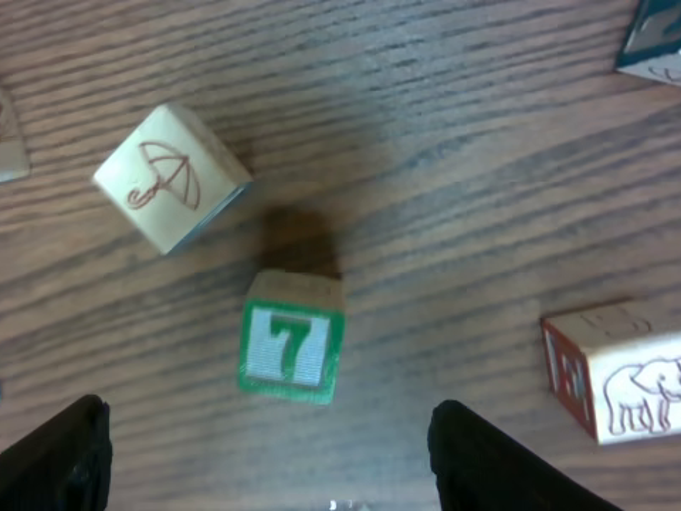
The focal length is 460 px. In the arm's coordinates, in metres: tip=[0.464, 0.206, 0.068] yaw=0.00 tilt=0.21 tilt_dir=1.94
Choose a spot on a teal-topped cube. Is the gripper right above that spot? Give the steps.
Teal-topped cube: pixel (292, 332)
Where the gripper would land: (292, 344)
Offset right in the picture ~ 0.000 m
Offset up in the picture ~ 0.003 m
Picture right, in the arm's axes = (cos(yaw), sin(yaw)) = (cos(0.00), sin(0.00)) = (1.000, 0.000)
Picture up, in the arm's axes = (-sin(yaw), cos(yaw)) = (0.000, 1.000)
Move = offset right * picture right + offset up * picture up = 0.000 * (1.000, 0.000) + 0.003 * (0.000, 1.000) = (0.000, 0.003) m
New position = tip + move = (0.464, 0.206) + (0.000, 0.003) = (0.464, 0.209) m
Length of the move = sqrt(0.000**2 + 0.003**2) = 0.003 m
Lined up (within 0.02 m)? 0.003 < 0.02, so yes
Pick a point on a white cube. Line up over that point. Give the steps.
White cube: pixel (627, 359)
Where the gripper would land: (292, 344)
Offset right in the picture ~ 0.092 m
Offset up in the picture ~ -0.001 m
Picture right, in the arm's axes = (cos(yaw), sin(yaw)) = (cos(0.00), sin(0.00)) = (1.000, 0.000)
Picture up, in the arm's axes = (-sin(yaw), cos(yaw)) = (0.000, 1.000)
Move = offset right * picture right + offset up * picture up = 0.092 * (1.000, 0.000) + (-0.001) * (0.000, 1.000) = (0.092, -0.001) m
New position = tip + move = (0.464, 0.206) + (0.092, -0.001) = (0.556, 0.205) m
Length of the move = sqrt(0.092**2 + (-0.001)**2) = 0.092 m
Lined up already (within 0.02 m)? 0.092 >= 0.02, so no
